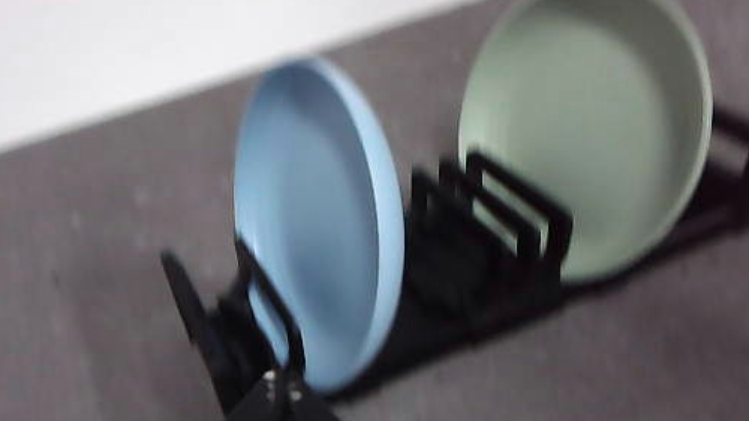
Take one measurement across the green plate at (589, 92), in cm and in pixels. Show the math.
Actual size ≈ 18.2 cm
Opposite edges: (511, 9), (679, 212)
Apparent size = √((679 − 511)² + (212 − 9)²) = 264 px
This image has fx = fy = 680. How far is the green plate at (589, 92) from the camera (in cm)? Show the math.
Distance = focal length × actual size / apparent size = 680 × 18.2 / 264 = 46.9 cm
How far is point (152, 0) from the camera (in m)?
0.77
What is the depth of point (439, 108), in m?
0.69
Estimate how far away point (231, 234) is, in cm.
59.3
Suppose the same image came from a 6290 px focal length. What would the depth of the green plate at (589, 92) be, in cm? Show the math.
Distance = focal length × actual size / apparent size = 6290 × 18.2 / 264 = 433.6 cm
